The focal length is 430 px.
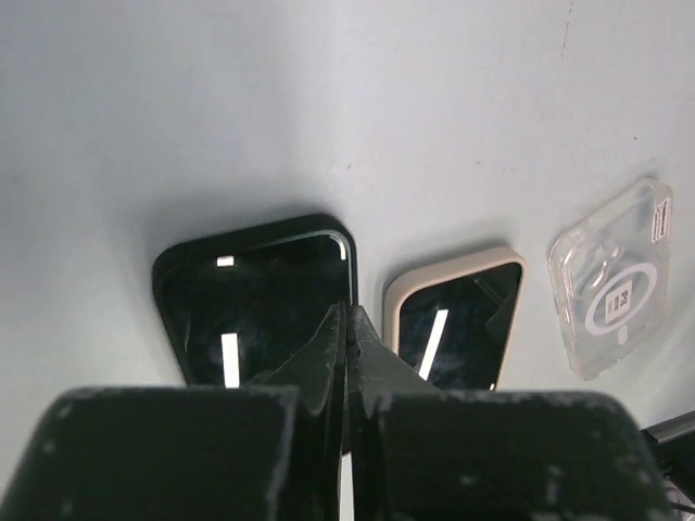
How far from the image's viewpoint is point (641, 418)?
432 mm

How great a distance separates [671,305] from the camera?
0.320m

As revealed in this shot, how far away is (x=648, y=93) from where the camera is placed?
7.67 inches

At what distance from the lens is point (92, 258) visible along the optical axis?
140 mm

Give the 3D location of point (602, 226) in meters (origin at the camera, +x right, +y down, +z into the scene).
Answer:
(0.137, -0.020, 0.229)

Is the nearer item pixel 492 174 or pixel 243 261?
pixel 243 261

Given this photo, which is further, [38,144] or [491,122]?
[491,122]

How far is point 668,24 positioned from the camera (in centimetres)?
17.8

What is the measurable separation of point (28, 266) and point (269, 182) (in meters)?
0.081

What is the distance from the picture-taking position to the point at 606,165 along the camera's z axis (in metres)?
0.210

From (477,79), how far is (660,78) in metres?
0.102

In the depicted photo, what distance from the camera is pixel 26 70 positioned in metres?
0.109

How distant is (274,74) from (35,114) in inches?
2.63

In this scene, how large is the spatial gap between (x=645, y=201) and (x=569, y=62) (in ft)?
0.347

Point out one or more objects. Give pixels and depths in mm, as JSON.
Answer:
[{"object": "beige phone", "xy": [462, 319], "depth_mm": 213}, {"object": "dark-rimmed phone", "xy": [262, 305], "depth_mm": 162}, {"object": "case", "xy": [614, 282], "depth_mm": 255}]

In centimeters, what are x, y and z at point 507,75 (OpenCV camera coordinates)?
(6.0, -7.3, 16.2)

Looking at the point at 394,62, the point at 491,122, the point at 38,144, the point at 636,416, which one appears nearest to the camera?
the point at 38,144

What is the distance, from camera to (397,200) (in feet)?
0.569
